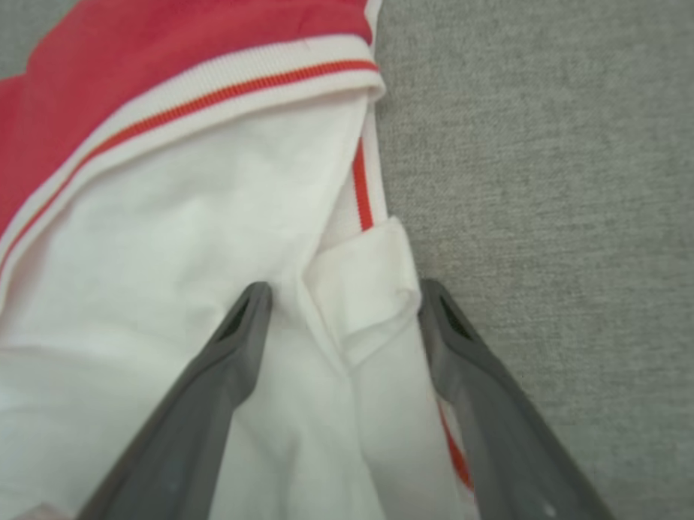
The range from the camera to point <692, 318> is 91 mm.
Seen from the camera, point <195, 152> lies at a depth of 98 mm.
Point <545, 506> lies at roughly 55 mm from the camera.
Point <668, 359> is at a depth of 90 mm.
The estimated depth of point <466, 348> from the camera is 80 mm.
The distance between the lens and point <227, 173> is 102 mm.
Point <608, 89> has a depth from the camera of 101 mm.
